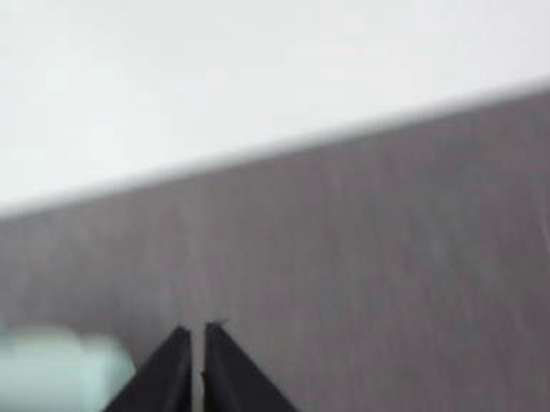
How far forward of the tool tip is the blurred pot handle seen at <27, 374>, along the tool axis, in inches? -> 4.3 in
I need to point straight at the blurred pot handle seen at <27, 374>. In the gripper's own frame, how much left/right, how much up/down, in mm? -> left 67 mm and down 88 mm
